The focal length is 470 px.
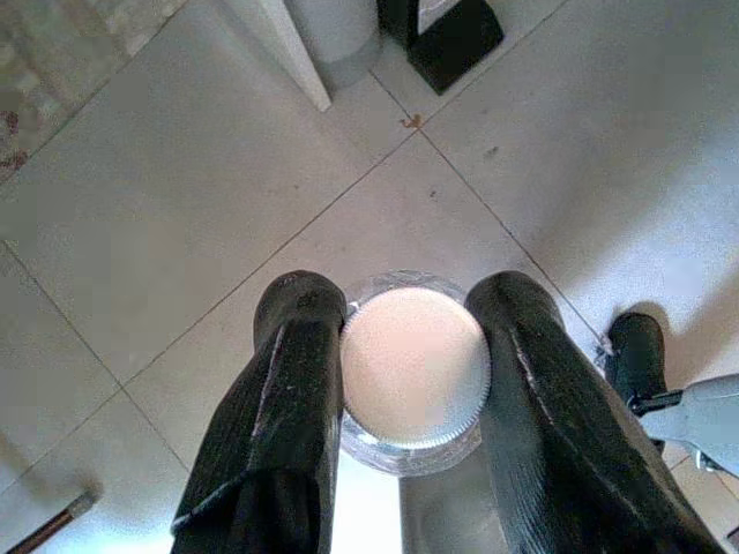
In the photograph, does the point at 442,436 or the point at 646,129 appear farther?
the point at 646,129

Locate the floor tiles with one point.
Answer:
[208,219]

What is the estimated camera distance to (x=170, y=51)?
66.7 centimetres

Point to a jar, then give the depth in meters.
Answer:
(411, 371), 0.083 meters

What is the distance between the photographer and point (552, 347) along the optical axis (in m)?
0.071

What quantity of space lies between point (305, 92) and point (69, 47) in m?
0.369

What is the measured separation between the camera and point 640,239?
608 millimetres

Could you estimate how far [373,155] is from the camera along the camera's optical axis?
641 millimetres

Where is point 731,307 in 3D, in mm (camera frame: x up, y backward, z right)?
(-42, -601, 474)

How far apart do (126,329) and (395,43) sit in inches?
22.34

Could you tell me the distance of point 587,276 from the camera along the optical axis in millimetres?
617

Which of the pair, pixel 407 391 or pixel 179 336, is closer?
pixel 407 391

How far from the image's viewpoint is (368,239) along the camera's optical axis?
0.647 meters

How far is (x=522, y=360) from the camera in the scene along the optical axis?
70 millimetres

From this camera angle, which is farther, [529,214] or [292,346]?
[529,214]

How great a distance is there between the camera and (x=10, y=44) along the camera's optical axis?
27.01 inches

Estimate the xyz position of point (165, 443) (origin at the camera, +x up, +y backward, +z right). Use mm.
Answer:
(-257, -701, -316)

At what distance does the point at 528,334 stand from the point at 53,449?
2.855 ft

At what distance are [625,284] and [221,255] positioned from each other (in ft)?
1.843
